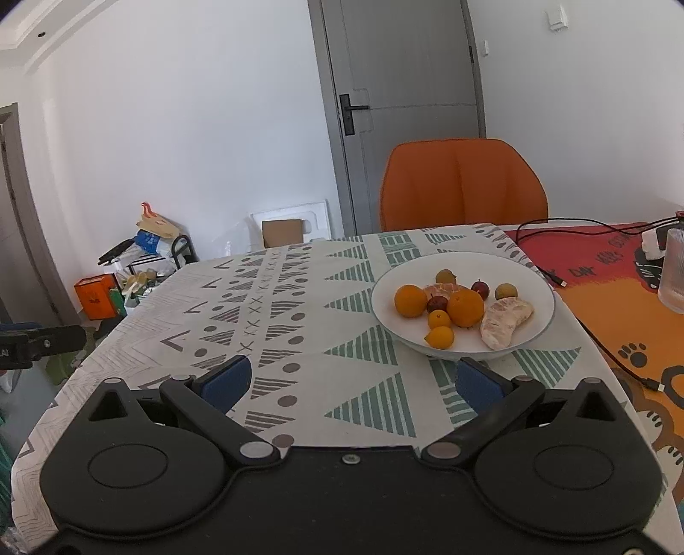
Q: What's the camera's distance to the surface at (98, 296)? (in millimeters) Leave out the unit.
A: 1899
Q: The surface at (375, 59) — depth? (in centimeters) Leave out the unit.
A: 140.9
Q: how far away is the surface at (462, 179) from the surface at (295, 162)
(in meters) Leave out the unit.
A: 1.134
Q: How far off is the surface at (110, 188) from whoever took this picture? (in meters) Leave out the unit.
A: 1.703
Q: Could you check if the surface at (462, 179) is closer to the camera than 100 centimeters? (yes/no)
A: yes
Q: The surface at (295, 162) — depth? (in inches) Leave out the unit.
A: 66.6
